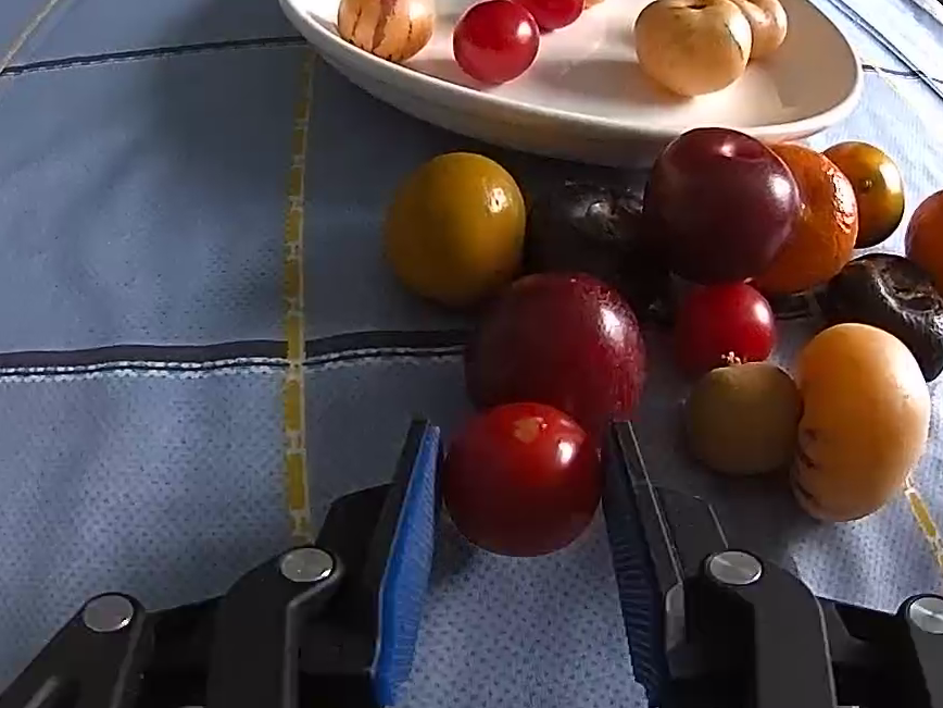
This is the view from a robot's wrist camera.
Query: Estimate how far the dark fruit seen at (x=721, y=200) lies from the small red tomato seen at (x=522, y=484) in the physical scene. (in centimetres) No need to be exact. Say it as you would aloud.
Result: Eight centimetres.
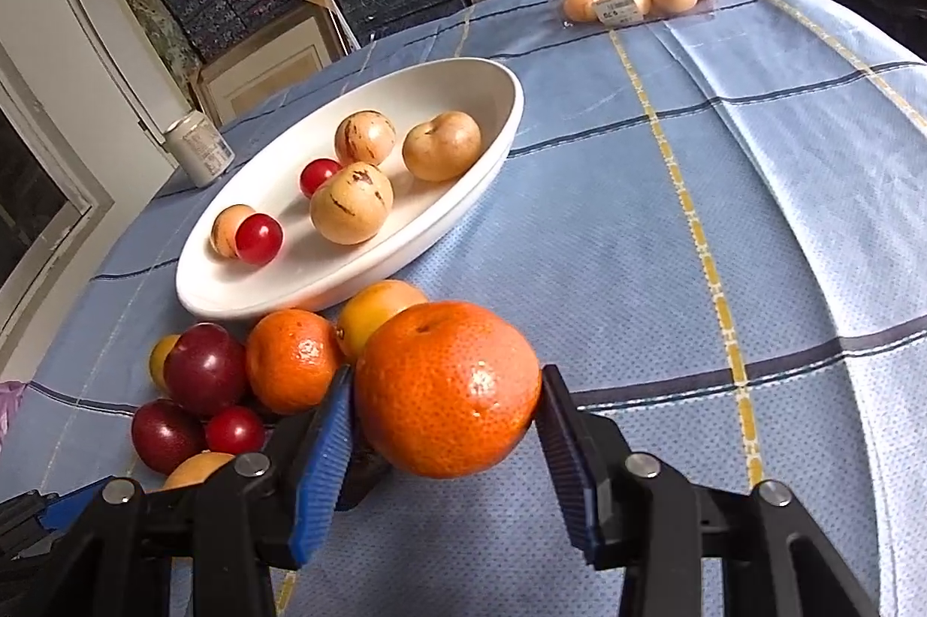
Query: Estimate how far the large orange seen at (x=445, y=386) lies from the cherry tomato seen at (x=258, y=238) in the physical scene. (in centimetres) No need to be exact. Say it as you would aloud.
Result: Twenty-one centimetres.
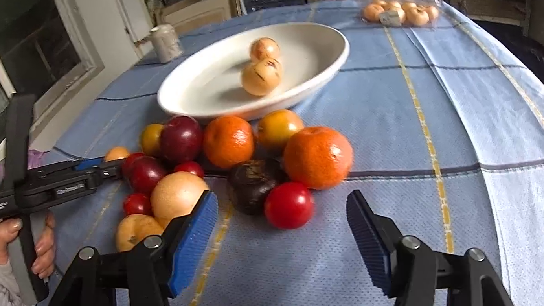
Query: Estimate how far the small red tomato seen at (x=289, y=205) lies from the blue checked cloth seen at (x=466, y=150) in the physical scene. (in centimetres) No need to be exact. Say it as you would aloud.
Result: Fifteen centimetres.
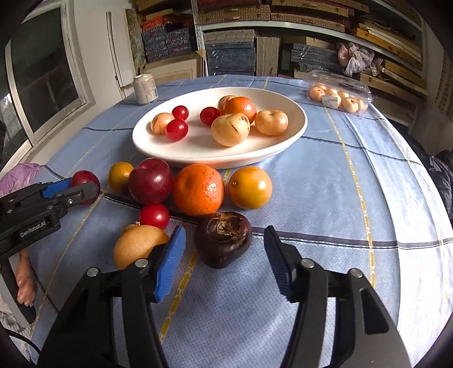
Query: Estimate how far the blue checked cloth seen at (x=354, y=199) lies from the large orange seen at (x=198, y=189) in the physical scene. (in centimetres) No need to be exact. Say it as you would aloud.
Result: Sixteen centimetres.
